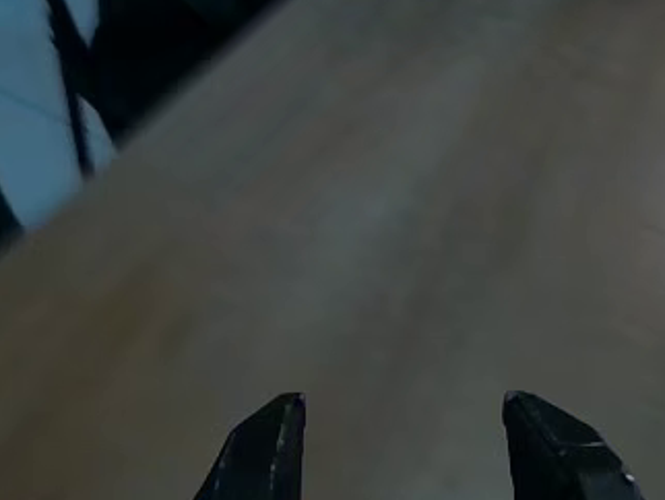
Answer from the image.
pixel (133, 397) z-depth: 27.1 cm
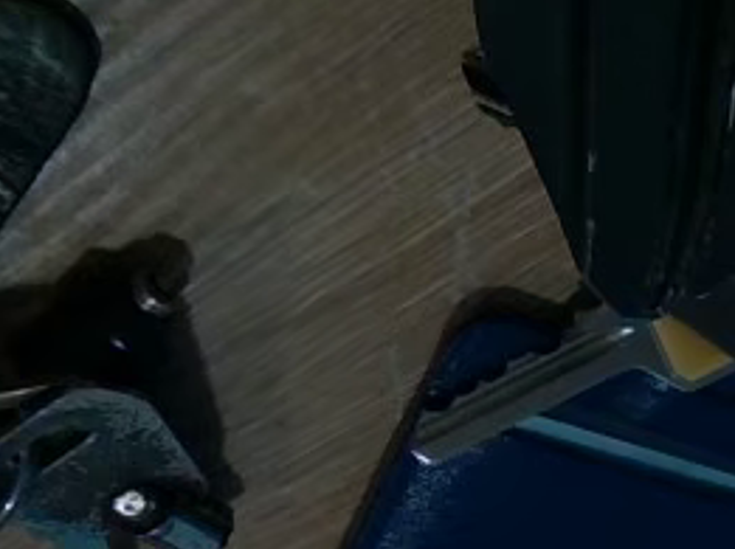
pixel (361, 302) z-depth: 14.9 cm
